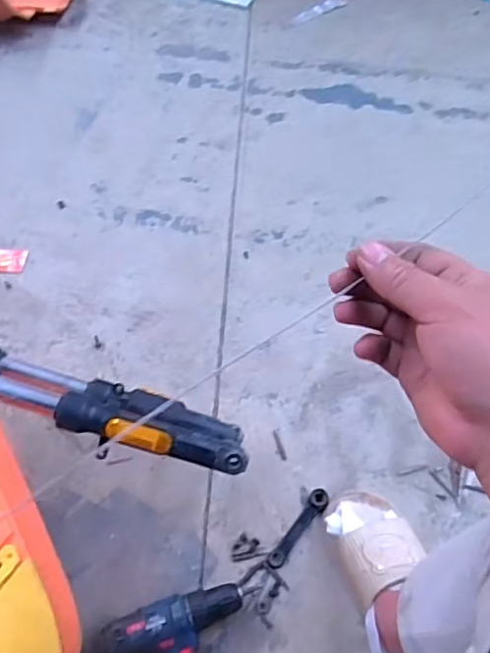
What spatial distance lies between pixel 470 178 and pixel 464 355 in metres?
1.101

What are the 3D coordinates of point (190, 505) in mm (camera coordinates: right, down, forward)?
(-80, 266, 873)

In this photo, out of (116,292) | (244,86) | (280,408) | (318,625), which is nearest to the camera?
(318,625)

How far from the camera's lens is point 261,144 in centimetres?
128.6

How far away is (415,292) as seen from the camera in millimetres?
296

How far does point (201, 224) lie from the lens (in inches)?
46.11

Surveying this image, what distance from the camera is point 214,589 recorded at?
780 millimetres

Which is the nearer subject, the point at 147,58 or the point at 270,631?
the point at 270,631

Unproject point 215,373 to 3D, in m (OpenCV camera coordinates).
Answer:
(-0.049, 0.080, 0.987)

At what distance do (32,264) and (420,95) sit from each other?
96.3 cm

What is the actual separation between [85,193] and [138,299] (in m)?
0.287

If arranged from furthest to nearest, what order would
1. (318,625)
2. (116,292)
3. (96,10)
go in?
(96,10), (116,292), (318,625)

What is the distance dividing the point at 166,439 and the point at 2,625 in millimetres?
229

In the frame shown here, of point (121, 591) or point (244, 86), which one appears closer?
point (121, 591)

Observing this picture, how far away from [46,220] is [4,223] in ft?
0.276

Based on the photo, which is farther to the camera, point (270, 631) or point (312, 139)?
point (312, 139)

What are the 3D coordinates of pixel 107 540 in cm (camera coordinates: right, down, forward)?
(-20.1, 31.3, 86.2)

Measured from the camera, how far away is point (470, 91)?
1398 mm

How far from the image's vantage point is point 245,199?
120.1cm

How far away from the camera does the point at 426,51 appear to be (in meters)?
1.492

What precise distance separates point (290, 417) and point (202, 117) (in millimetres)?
759

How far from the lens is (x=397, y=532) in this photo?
796 mm

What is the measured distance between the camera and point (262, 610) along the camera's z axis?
80.2cm
